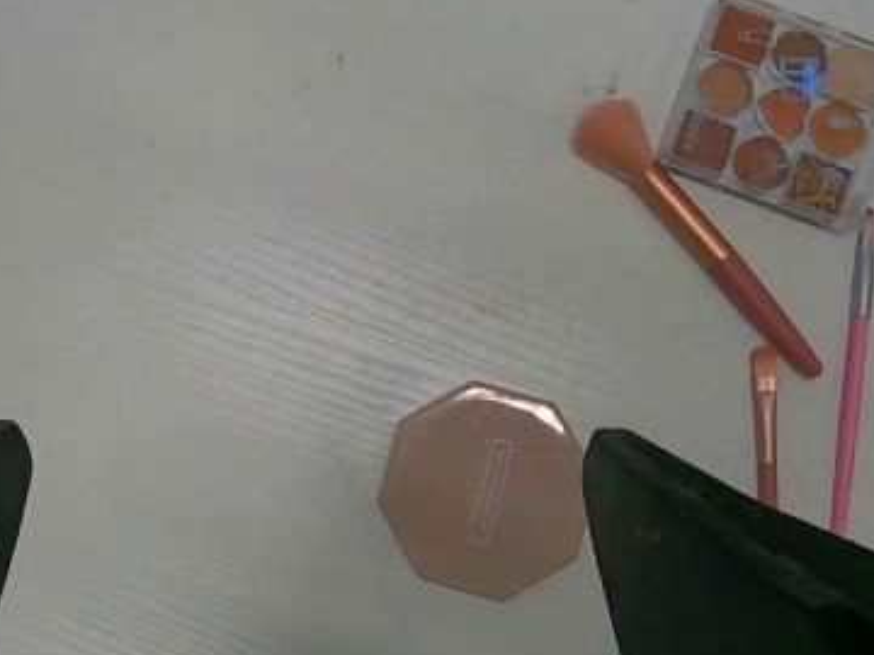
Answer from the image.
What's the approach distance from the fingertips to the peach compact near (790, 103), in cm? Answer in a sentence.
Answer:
In the gripper's forward direction, the gap from the tips to the peach compact near (790, 103) measures 18.6 centimeters.
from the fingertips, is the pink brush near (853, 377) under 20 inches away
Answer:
Yes.
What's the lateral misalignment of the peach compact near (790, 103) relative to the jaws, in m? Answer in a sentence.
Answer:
Compared with the fingertips, the peach compact near (790, 103) sits off to the side by 0.158 meters to the right.
